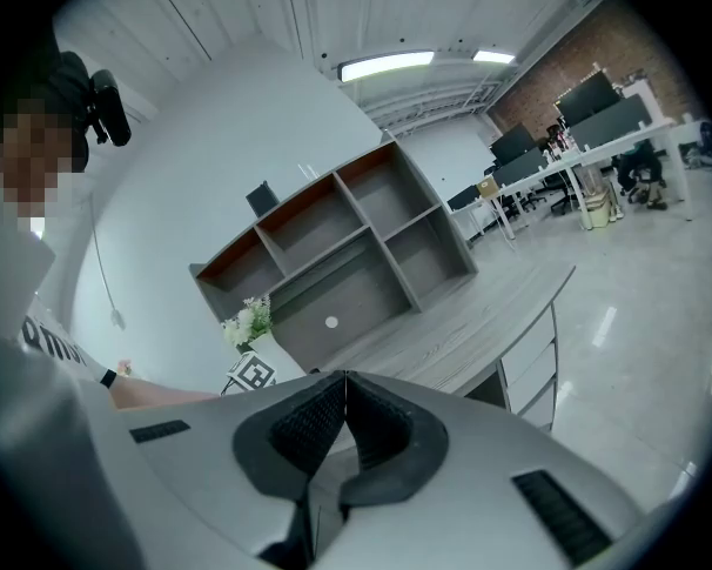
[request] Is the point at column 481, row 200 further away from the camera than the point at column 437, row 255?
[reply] yes
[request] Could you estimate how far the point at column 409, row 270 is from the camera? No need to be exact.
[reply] around 0.68 m
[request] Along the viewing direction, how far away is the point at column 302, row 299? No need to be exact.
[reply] around 0.67 m
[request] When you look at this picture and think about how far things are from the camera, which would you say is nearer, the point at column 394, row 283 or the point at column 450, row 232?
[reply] the point at column 450, row 232
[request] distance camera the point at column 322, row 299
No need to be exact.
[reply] around 0.67 m
